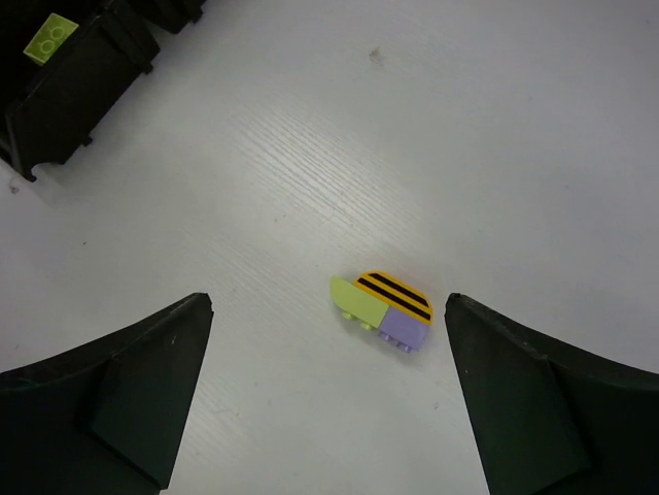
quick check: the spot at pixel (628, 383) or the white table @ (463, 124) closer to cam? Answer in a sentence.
Comparing how far the spot at pixel (628, 383) and the white table @ (463, 124) are from the camera, the nearer is the spot at pixel (628, 383).
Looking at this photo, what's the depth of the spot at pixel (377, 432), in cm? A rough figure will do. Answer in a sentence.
The spot at pixel (377, 432) lies at roughly 30 cm from the camera.
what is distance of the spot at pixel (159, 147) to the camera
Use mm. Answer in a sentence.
Seen from the camera, the spot at pixel (159, 147) lies at a depth of 367 mm.
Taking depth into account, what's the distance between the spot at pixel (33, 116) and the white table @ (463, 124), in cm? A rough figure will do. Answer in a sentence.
A string stretched from the spot at pixel (33, 116) to the white table @ (463, 124) would measure 35 cm.
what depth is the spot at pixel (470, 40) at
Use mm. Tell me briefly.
The depth of the spot at pixel (470, 40) is 365 mm.
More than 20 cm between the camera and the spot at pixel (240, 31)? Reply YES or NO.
YES.
